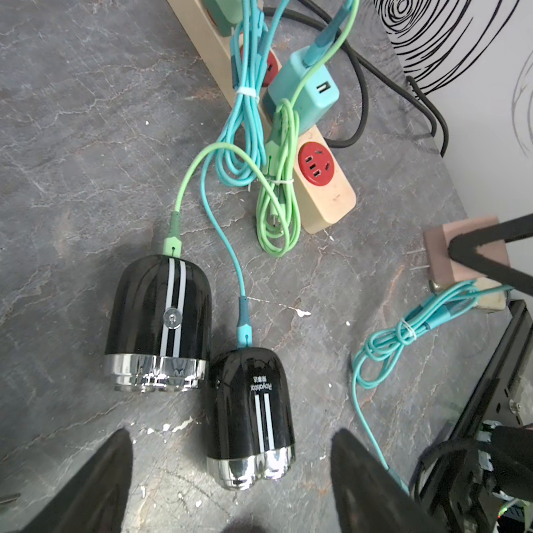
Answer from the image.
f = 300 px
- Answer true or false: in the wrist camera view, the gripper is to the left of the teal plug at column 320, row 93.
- True.
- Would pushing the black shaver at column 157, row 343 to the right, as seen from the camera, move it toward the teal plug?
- Yes.
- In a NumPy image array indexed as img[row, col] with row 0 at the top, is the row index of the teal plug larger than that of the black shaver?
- No.
